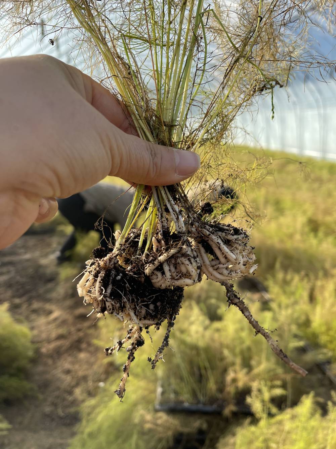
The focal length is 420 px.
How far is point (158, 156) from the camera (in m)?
0.218
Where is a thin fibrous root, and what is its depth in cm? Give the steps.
Position in the image: (260, 329)
Endpoints: (222, 283), (303, 376)
Span in the image = sqrt((303 - 222)**2 + (376 - 283)**2) = 123 px
Real span ~ 6.9 cm
Distance from the camera = focal length * real span / span in the image = 420 * 6.9 / 123 = 23.6 cm
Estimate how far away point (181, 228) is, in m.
0.220
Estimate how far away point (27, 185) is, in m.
0.188
